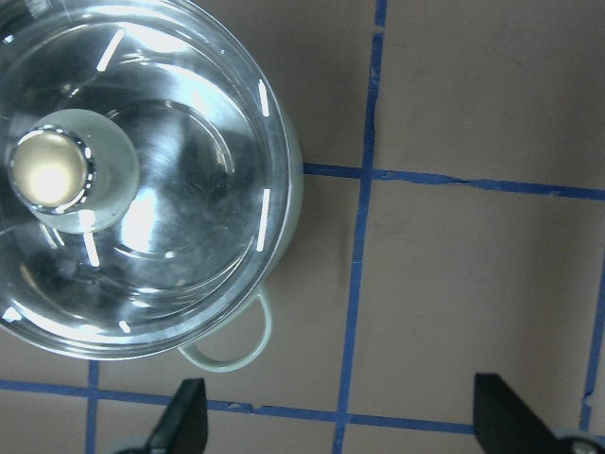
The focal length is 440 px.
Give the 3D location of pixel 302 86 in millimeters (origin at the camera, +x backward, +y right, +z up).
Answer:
(-390, -6, 123)

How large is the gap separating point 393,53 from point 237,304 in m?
0.26

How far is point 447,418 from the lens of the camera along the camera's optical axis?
1.342ft

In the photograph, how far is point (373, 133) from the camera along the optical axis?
391 millimetres

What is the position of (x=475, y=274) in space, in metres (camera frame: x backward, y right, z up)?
(-0.397, 0.151, -0.046)

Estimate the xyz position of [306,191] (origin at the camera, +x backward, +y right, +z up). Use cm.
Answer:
(-39.7, -0.1, 3.0)

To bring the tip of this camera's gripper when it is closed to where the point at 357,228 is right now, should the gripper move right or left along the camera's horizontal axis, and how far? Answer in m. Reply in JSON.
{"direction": "right", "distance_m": 0.034}

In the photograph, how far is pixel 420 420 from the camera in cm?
41.0

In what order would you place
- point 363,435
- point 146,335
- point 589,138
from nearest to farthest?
point 146,335 < point 589,138 < point 363,435

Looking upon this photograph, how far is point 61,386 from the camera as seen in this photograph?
16.69 inches

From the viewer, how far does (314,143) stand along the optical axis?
0.39 meters

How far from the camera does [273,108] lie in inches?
10.68

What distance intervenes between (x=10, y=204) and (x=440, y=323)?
1.159 ft

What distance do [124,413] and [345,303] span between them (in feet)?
0.79

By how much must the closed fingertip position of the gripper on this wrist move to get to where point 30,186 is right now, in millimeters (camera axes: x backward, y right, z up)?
(-45, -141, 78)

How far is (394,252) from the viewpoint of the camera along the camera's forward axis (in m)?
0.40

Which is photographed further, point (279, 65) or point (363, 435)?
point (363, 435)

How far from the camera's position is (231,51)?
0.863ft

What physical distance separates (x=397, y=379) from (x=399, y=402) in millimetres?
22

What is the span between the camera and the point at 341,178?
39.5 centimetres

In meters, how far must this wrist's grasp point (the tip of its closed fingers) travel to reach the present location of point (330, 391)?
0.27

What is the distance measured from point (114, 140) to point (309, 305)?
0.788 feet

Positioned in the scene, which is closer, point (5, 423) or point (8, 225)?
point (8, 225)

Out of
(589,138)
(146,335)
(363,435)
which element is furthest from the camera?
(363,435)

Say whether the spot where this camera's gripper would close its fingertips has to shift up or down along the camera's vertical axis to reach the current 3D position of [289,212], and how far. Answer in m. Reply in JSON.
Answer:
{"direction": "up", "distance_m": 0.068}

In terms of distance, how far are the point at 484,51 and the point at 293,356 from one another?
32.3 centimetres

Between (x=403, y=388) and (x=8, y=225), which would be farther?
(x=403, y=388)
